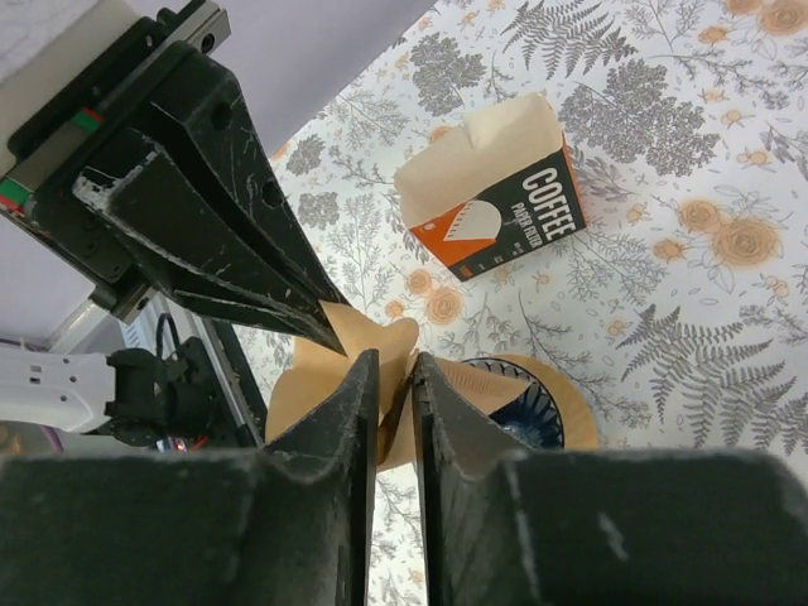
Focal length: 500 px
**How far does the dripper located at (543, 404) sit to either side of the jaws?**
right: 9.5 cm

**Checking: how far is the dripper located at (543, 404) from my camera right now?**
32.0 cm

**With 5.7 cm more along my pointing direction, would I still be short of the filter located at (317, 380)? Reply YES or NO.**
NO

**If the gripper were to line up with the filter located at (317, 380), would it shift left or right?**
left

